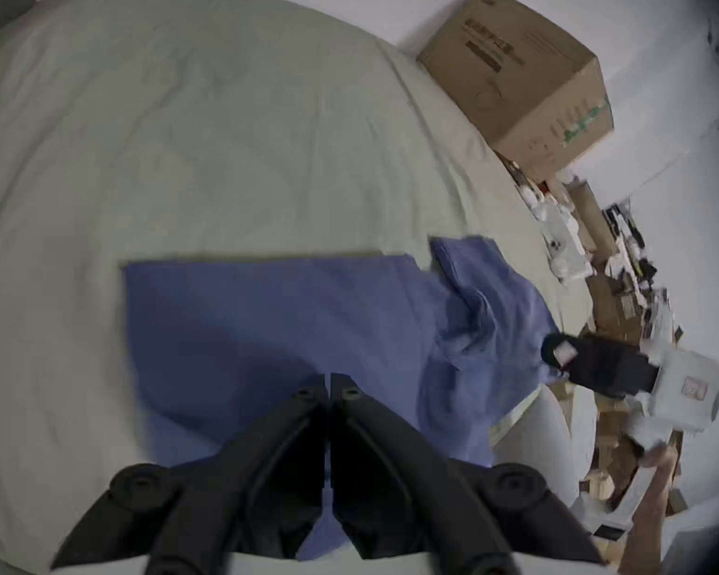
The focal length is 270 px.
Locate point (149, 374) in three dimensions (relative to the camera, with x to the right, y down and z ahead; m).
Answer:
(-0.105, 0.047, 0.103)

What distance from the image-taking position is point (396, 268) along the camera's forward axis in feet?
0.713

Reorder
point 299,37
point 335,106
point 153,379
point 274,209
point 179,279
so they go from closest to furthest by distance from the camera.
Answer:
point 153,379 < point 179,279 < point 274,209 < point 335,106 < point 299,37

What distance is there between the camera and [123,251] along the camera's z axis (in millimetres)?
113

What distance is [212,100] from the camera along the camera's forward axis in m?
0.187

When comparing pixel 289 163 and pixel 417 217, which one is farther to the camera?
pixel 417 217

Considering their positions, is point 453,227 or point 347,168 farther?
point 453,227

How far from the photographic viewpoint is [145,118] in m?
0.142

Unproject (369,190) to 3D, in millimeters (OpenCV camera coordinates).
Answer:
(11, -95, 252)

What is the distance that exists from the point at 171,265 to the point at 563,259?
786 mm

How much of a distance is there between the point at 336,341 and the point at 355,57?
1.922ft

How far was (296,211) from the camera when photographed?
19.4 cm

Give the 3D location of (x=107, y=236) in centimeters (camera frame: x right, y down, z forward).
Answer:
(-14.9, -2.8, 10.9)

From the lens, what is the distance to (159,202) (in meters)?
0.135

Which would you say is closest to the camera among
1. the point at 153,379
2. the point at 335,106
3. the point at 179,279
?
the point at 153,379

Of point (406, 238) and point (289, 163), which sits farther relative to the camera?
point (406, 238)

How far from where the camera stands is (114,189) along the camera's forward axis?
0.117m

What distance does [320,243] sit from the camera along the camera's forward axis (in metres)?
0.196

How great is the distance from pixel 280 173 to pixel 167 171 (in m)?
0.091

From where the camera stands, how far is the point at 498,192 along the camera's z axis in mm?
507

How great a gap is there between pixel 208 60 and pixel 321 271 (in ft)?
0.983

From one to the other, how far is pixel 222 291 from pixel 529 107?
90.2cm

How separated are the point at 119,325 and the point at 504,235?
503 millimetres
